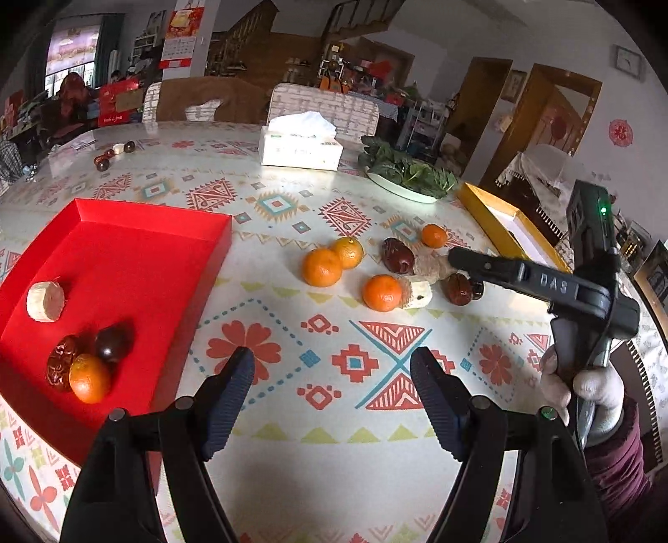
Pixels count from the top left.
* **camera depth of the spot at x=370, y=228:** 333 mm
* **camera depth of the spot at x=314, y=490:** 118 mm
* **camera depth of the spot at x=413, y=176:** 426 mm
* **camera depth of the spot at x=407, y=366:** 201 mm
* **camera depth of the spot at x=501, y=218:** 566 mm
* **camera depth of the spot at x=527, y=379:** 216 mm
